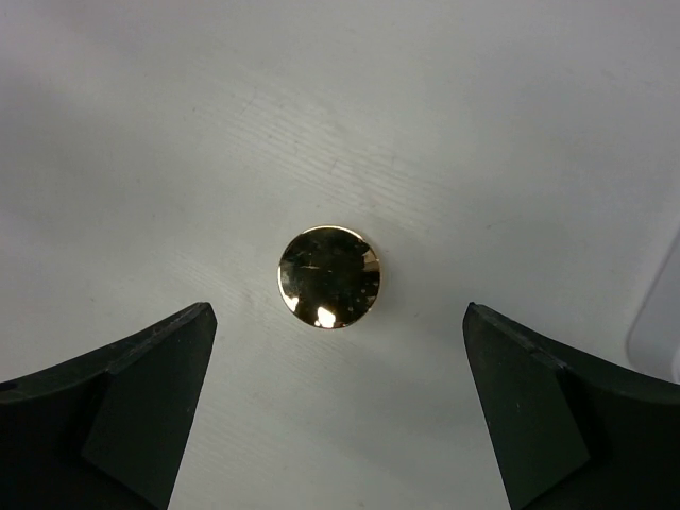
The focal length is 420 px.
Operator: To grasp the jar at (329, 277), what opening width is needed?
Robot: About 0.056 meters
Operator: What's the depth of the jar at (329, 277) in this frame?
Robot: About 0.230 meters
